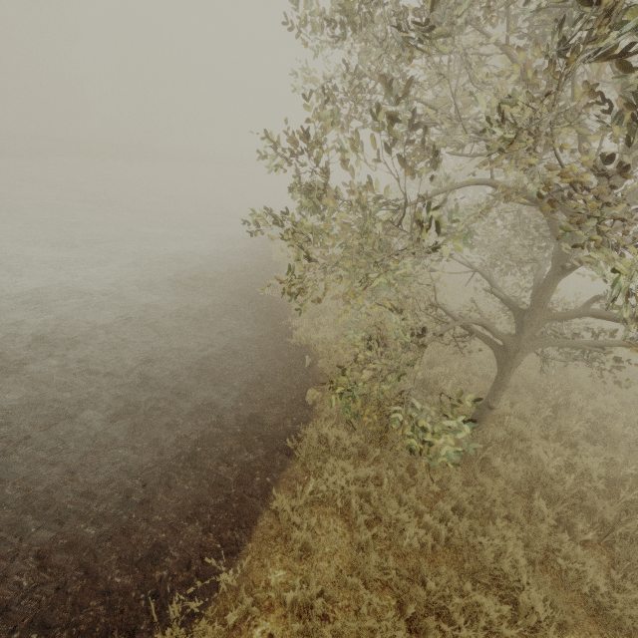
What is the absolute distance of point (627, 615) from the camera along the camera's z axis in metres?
3.83

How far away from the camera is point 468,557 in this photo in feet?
14.2

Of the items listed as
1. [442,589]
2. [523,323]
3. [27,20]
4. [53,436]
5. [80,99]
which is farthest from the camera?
[80,99]

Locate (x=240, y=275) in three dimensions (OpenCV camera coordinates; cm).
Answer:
(-297, -165, 1211)

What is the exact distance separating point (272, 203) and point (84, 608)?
28504 millimetres

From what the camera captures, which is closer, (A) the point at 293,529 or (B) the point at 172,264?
(A) the point at 293,529

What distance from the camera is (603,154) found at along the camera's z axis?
8.39 ft

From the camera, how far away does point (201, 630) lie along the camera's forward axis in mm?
3248

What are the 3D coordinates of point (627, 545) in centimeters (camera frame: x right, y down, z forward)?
(464, 341, 480)

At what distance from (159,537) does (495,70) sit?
18151 mm

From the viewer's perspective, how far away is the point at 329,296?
11336 millimetres

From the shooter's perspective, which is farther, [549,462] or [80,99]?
[80,99]

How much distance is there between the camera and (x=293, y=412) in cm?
639

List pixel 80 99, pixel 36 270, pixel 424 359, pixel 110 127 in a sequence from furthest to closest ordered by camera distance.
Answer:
pixel 110 127, pixel 80 99, pixel 36 270, pixel 424 359

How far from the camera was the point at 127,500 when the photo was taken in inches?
171

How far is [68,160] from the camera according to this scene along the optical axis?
2633 centimetres

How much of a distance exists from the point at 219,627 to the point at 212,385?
4.05 m

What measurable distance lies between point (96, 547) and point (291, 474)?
2.61 metres

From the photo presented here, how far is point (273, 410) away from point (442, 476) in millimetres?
3229

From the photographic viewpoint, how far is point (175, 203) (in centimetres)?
2083

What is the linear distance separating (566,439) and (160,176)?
111 feet

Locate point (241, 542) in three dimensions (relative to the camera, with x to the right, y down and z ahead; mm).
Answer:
(-1007, 2916, 4156)

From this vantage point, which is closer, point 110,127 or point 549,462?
point 549,462
